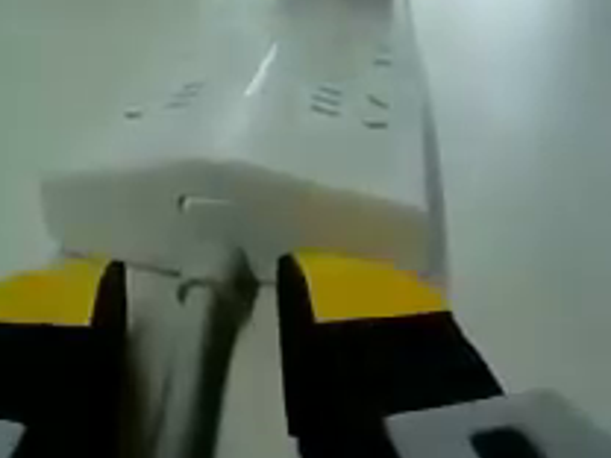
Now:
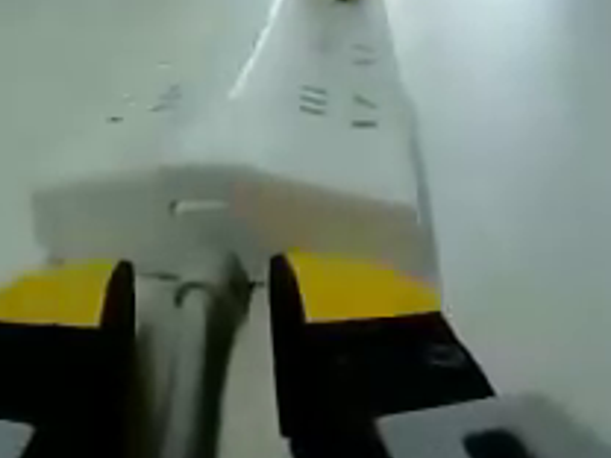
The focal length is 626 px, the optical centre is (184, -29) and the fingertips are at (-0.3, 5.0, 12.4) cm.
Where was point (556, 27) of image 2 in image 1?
[564, 26]
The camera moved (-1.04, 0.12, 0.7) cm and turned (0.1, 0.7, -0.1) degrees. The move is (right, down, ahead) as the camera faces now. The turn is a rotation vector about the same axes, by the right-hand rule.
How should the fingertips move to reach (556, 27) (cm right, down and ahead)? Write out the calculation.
Same point in image 1: (564, 26)
Lens distortion: too large to triangulate
Estimated depth ≈ 28.8 cm
Right of the camera ≈ 19.7 cm
Down from the camera ≈ 3.0 cm
From the fingertips = (right, down, depth) − fingertips = (19.7, 3.0, 28.8) − (-0.3, 5.0, 12.4) = (20.0, -2.0, 16.4) cm
Between the fingers? no
